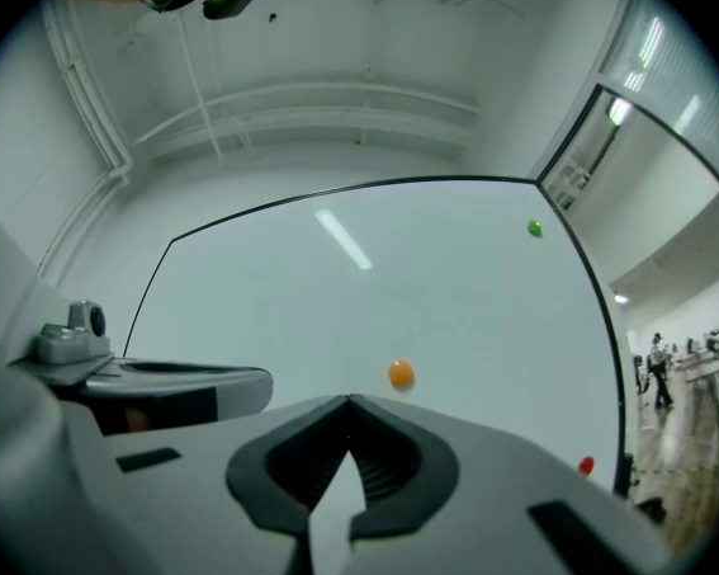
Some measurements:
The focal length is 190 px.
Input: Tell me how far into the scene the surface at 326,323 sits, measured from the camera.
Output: 10.7 inches
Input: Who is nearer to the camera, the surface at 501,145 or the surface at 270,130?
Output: the surface at 501,145
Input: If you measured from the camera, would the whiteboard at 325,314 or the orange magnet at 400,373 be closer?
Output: the orange magnet
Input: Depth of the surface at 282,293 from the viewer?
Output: 12.3 inches
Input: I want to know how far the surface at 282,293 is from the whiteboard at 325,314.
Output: 3.7 inches
